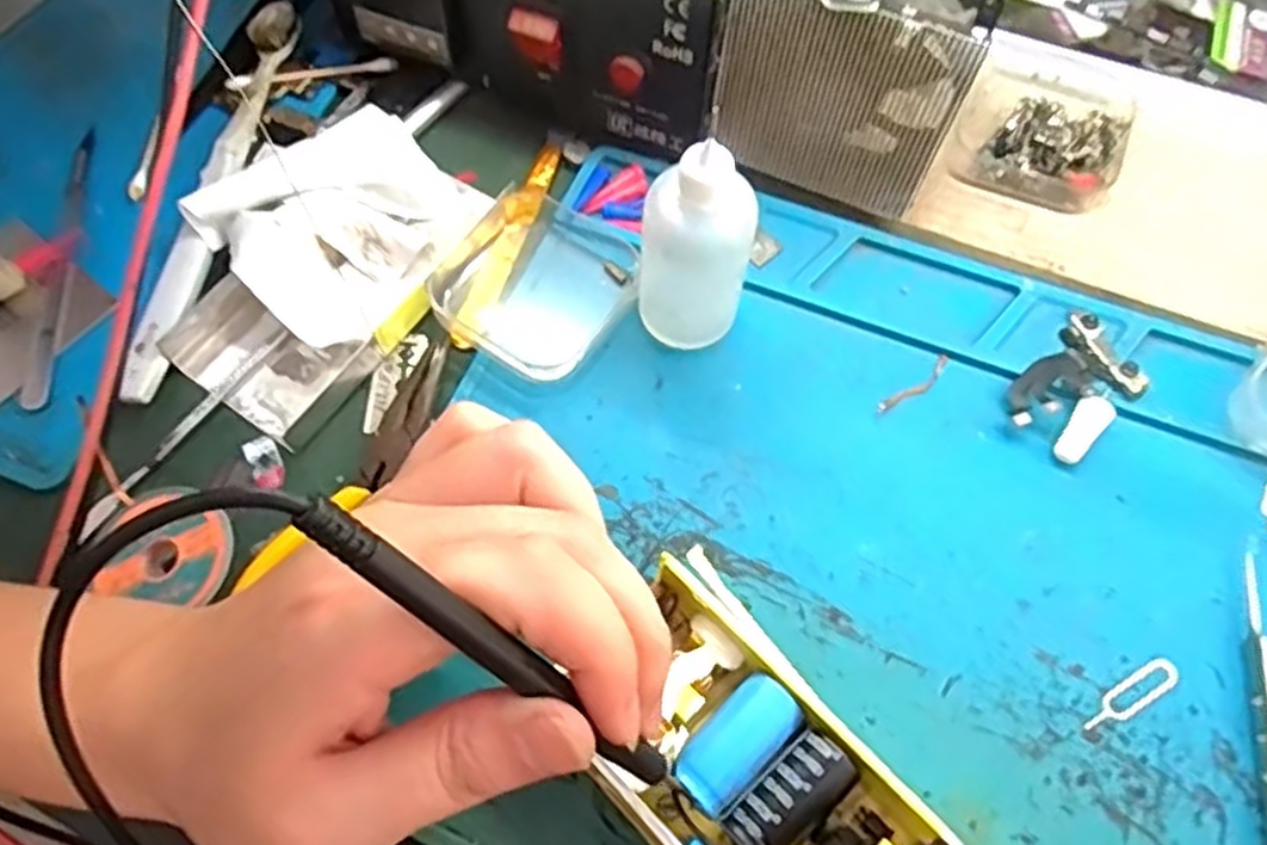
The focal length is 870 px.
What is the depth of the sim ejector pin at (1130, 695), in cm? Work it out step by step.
Endpoints: (1082, 731), (1175, 665)
Actual size ≈ 3.3 cm
Size in pixels = √((1175 - 1082)² + (731 - 665)²) = 114 px
Distance = focal length · actual size / size in pixels = 870 · 3.3 / 114 = 25.2 cm
